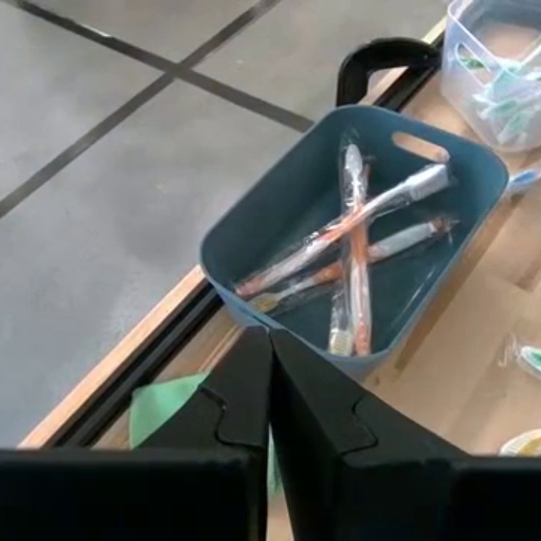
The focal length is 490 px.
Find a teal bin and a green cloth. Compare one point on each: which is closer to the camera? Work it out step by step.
Teal bin: at (289, 205), depth ~ 39.5 cm
Green cloth: at (158, 398), depth ~ 34.1 cm
Comparison: 34.1 < 39.5
Closer: green cloth
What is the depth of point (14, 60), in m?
2.323
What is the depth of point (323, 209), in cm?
42.1
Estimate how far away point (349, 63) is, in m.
0.497
